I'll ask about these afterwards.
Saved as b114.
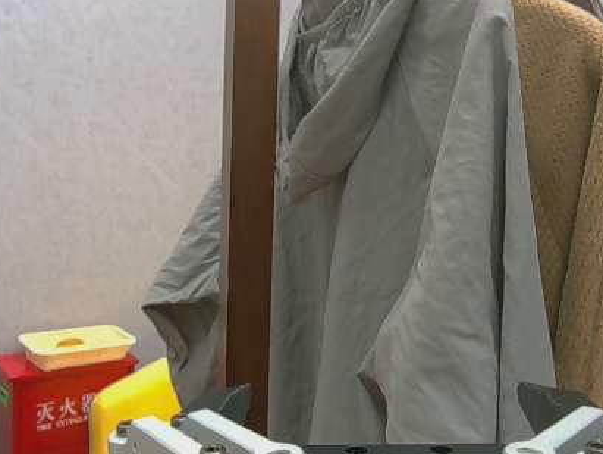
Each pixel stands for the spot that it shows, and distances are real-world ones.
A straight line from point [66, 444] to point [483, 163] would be 1.2 m long.
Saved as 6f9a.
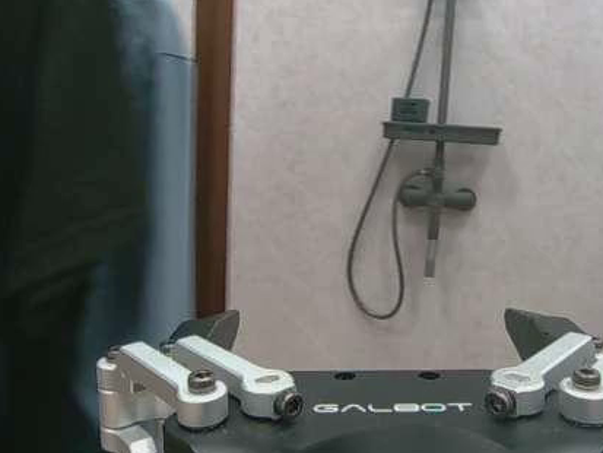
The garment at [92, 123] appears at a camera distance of 0.4 m.
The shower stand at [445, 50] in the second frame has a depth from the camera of 1.4 m.
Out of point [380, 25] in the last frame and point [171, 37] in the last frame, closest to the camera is point [171, 37] in the last frame.
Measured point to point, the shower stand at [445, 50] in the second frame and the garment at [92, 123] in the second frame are 1.1 m apart.
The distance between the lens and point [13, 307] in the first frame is 1.3 m.
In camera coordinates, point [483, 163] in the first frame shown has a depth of 0.3 m.
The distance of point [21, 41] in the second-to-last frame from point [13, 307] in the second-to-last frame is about 0.6 m.
